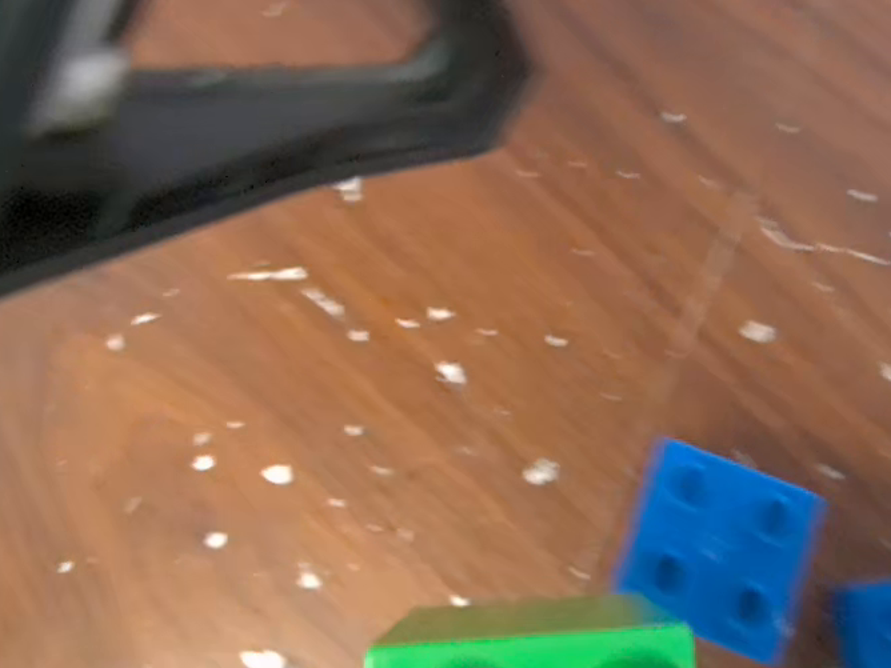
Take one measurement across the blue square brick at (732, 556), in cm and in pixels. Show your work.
Physical span ≈ 3.2 cm
Edges: (635, 519), (800, 582)
Span in the image = sqrt((800 - 635)^2 + (582 - 519)^2) = 177 px
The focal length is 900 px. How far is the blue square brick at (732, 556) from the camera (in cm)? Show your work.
Depth = focal length * physical span / span in the image = 900 * 3.2 / 177 = 16.3 cm
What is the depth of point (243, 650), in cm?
21.2
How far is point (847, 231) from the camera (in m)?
0.226
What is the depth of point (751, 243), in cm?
22.7
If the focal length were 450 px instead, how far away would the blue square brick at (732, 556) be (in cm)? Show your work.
Depth = focal length * physical span / span in the image = 450 * 3.2 / 177 = 8.1 cm
